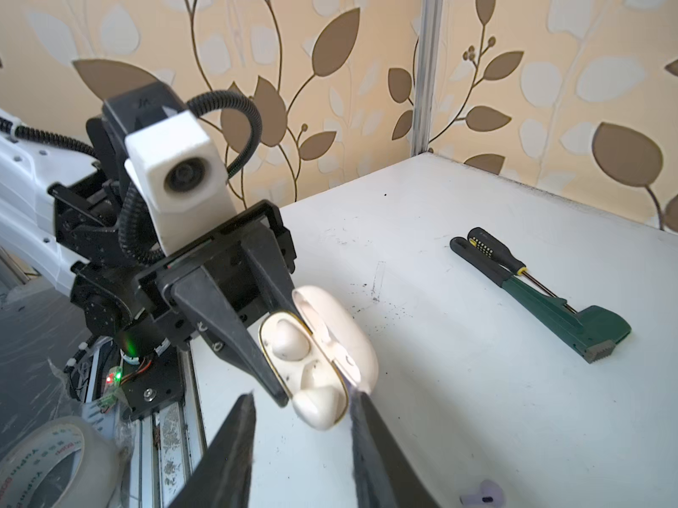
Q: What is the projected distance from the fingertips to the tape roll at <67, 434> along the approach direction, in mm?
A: 117 mm more.
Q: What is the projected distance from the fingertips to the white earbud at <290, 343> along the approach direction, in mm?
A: 39 mm more.
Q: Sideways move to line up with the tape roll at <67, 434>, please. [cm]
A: It comes to 24.0 cm left.
